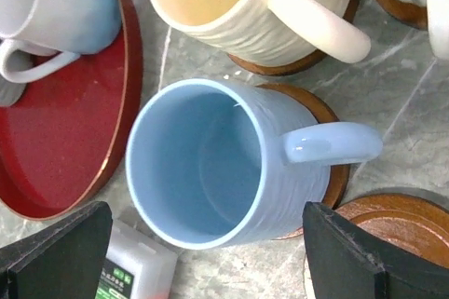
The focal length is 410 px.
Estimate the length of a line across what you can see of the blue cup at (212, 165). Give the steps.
True size ≈ 12.0 cm
Endpoints: (127, 147), (324, 189)
Size in the image = sqrt((324 - 127)^2 + (189 - 147)^2) = 201 px
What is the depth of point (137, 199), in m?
0.232
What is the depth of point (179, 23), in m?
0.221
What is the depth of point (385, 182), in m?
0.249
